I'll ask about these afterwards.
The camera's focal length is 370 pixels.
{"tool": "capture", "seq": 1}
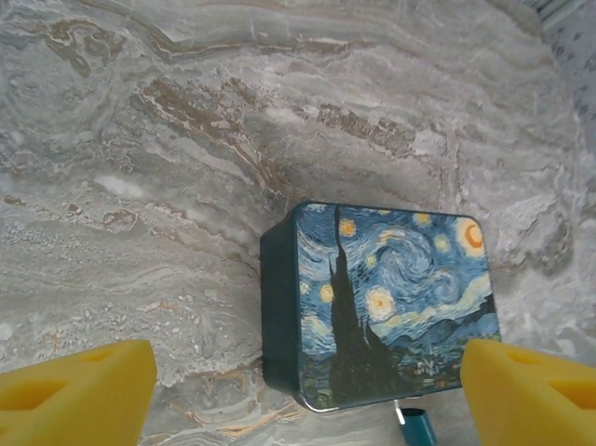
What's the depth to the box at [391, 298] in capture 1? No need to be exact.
I'd say 0.25 meters.

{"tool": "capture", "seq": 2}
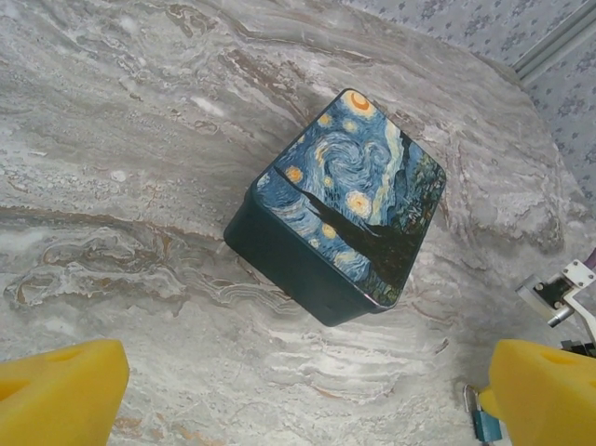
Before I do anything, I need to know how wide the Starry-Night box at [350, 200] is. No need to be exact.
Just about 0.13 meters.

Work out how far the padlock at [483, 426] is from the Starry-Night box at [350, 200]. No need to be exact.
The distance is about 0.24 meters.

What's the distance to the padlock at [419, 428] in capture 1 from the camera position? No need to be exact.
Looks like 0.25 meters.

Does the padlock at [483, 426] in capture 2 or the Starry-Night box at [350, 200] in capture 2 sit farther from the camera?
Probably the padlock.

